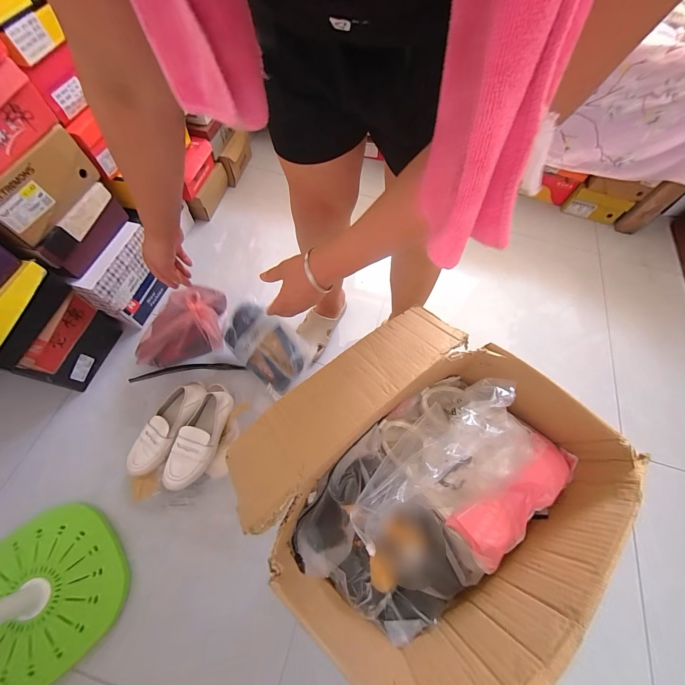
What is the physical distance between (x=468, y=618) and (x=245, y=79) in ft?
2.183

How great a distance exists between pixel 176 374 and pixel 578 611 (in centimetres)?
90.6

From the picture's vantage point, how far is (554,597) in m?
0.360

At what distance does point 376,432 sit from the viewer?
0.514 meters

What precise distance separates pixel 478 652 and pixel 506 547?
145 mm

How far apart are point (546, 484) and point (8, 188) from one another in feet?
3.662

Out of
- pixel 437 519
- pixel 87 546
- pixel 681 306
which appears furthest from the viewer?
pixel 681 306

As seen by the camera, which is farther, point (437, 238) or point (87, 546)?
point (87, 546)

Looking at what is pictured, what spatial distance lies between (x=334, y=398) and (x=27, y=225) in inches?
29.53

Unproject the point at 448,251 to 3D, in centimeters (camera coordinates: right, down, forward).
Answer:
(6.6, -5.6, 18.3)

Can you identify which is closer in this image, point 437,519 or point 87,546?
point 437,519

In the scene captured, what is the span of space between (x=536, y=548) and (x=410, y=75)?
67.1 centimetres

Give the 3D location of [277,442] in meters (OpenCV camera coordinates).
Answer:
(-0.086, 0.133, 0.392)

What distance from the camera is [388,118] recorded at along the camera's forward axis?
408 millimetres

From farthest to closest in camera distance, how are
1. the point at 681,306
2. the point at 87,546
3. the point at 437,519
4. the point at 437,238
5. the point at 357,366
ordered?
the point at 681,306, the point at 87,546, the point at 437,519, the point at 357,366, the point at 437,238

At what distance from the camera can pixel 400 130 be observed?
1.383 ft

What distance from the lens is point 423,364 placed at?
1.388 feet

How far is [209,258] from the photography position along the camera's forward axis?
1.270 meters

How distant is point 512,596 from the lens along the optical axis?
41.4 cm

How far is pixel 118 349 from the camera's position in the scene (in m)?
0.915

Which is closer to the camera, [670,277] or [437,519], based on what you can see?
[437,519]

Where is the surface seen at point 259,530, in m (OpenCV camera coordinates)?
(-0.096, 0.219, 0.343)

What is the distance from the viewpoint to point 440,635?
428 millimetres
